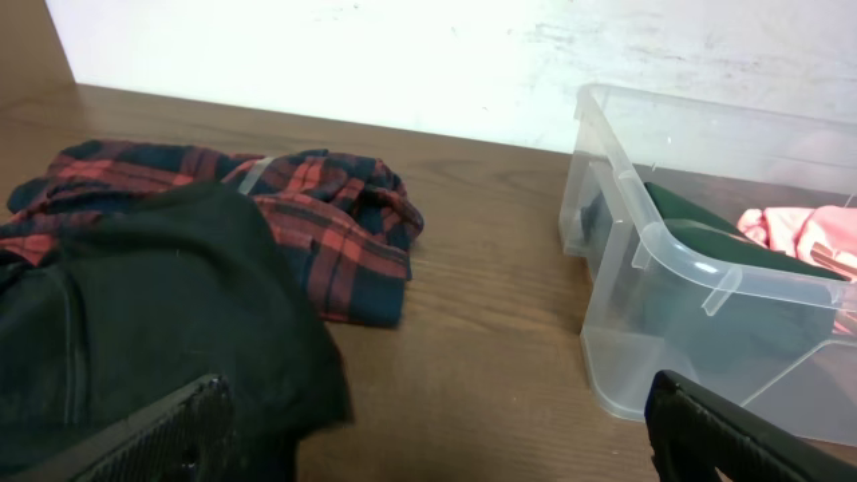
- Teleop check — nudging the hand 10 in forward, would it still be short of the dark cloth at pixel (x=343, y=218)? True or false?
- false
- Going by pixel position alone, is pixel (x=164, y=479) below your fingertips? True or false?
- True.
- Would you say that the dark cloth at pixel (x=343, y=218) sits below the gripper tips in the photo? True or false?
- False.
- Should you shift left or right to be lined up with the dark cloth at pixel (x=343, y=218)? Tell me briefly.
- left
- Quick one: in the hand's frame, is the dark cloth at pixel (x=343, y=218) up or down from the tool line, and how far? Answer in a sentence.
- Shift 2.0 in down.
